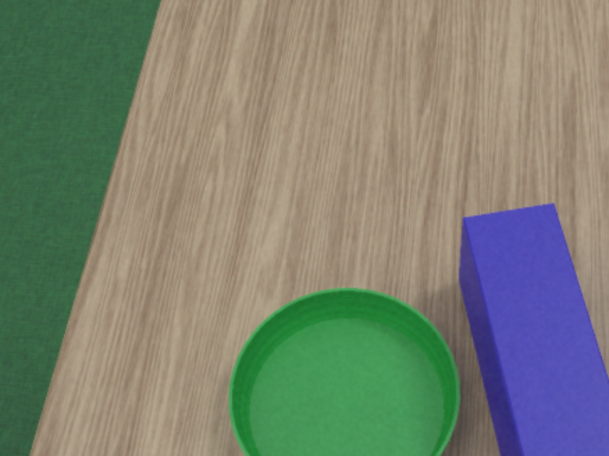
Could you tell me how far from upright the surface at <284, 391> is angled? around 90°
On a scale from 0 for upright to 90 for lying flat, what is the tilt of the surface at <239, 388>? around 14°
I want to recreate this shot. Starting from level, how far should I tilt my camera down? around 58°
